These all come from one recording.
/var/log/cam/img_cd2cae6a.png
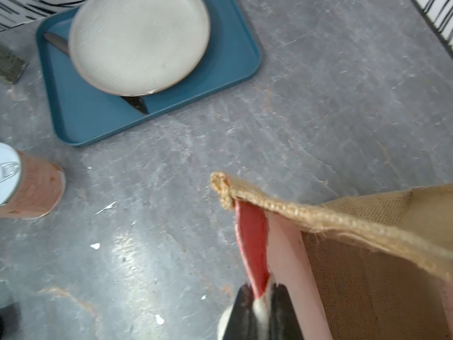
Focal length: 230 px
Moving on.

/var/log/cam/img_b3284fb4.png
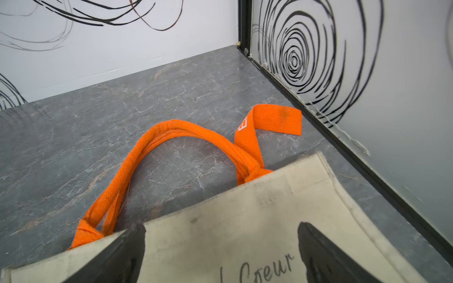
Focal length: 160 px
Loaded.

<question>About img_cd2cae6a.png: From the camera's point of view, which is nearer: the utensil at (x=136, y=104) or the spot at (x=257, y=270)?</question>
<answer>spot at (x=257, y=270)</answer>
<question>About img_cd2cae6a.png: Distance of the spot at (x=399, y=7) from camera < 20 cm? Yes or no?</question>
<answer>No</answer>
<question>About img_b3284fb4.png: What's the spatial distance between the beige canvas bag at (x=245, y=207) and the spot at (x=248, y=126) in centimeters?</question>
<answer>10.7</answer>
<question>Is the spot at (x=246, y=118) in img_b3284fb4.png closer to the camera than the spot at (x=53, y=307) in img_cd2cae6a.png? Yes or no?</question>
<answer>Yes</answer>
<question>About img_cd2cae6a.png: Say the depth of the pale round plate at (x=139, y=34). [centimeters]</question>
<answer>38.0</answer>
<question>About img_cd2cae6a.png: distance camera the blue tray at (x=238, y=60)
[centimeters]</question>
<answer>35.5</answer>
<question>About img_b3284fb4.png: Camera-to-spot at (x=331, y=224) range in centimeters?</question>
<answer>16.1</answer>
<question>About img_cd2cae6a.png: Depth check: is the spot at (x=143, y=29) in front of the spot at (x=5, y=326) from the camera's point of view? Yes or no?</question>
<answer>No</answer>
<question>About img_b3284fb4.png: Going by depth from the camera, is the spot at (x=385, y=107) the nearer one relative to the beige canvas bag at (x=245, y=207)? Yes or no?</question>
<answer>No</answer>
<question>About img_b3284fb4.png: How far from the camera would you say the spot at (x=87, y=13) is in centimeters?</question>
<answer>35.6</answer>
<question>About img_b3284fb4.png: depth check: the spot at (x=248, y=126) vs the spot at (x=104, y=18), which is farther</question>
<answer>spot at (x=104, y=18)</answer>
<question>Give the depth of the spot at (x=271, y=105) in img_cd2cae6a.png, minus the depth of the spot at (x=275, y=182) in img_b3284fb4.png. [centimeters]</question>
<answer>16.2</answer>
